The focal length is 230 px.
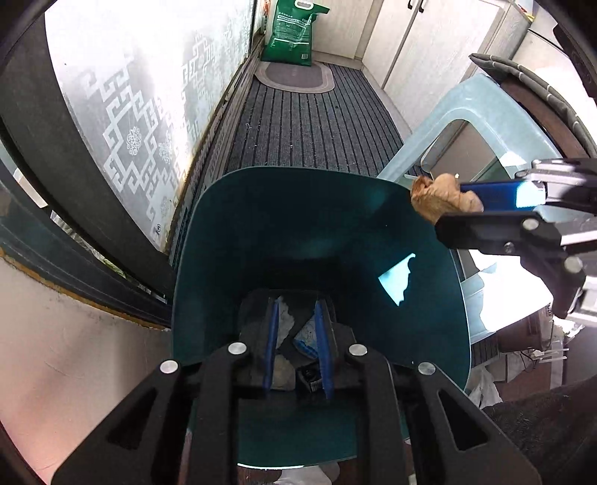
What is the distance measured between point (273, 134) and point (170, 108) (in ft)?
1.45

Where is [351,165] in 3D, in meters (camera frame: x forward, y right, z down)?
(0.621, 0.158, -0.236)

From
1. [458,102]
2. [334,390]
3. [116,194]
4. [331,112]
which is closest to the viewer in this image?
[334,390]

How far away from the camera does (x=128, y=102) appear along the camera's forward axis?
133 mm

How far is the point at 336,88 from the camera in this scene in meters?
0.86

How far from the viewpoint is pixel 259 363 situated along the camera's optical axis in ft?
0.25

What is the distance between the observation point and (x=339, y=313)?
0.40 meters

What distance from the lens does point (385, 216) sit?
0.23 metres

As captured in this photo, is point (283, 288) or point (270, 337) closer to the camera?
point (270, 337)

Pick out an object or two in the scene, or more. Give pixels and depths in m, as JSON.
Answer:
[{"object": "dark green bin", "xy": [223, 231], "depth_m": 0.206}]

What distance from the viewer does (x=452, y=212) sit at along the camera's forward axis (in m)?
0.09

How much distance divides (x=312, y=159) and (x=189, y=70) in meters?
0.42

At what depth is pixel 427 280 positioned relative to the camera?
0.20m

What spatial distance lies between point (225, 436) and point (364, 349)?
57 mm

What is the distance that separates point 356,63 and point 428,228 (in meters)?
1.39

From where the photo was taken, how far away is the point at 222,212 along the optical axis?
0.619 ft

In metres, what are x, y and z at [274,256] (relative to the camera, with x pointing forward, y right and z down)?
(0.319, -0.030, 0.014)

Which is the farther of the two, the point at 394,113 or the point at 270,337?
the point at 394,113
